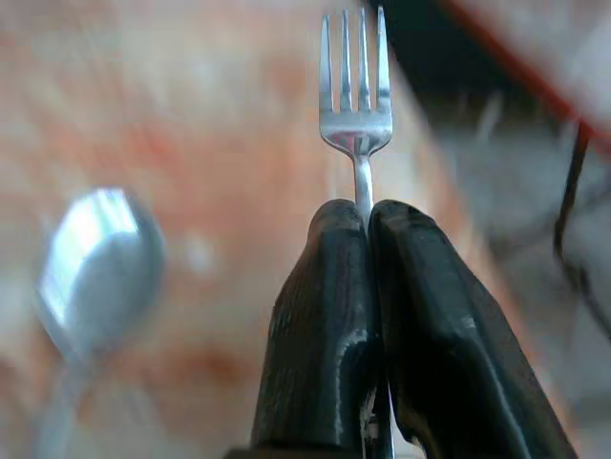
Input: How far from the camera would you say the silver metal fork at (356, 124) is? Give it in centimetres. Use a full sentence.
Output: The silver metal fork at (356, 124) is at a depth of 12.0 centimetres.
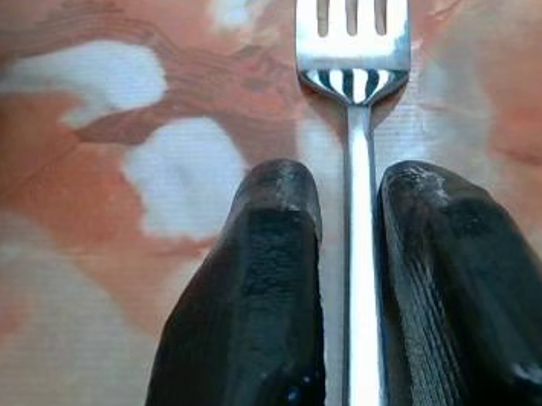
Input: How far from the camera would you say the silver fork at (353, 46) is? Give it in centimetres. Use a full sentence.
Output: The silver fork at (353, 46) is at a depth of 13.0 centimetres.
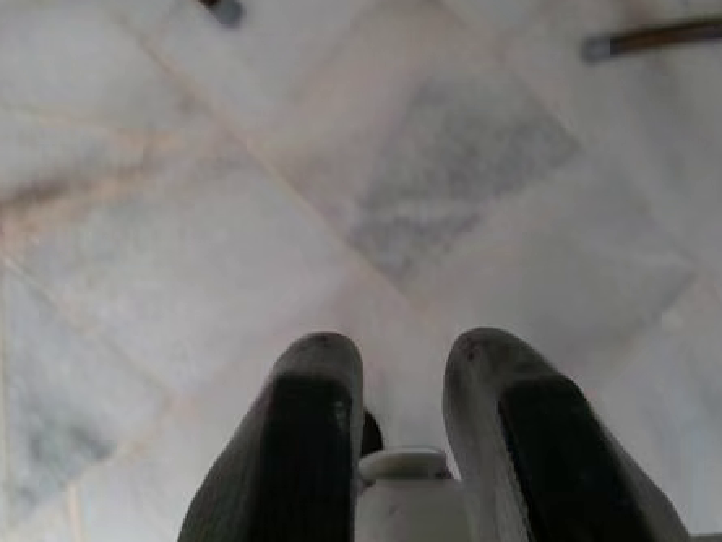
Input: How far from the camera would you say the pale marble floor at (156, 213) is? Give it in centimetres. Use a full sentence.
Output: The pale marble floor at (156, 213) is at a depth of 64.5 centimetres.
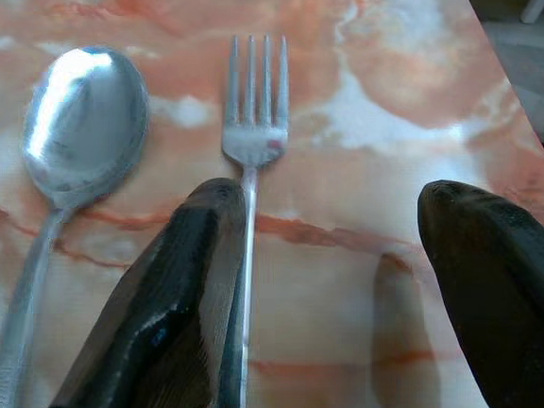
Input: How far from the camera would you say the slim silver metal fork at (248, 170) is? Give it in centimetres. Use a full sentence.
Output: The slim silver metal fork at (248, 170) is at a depth of 12.9 centimetres.
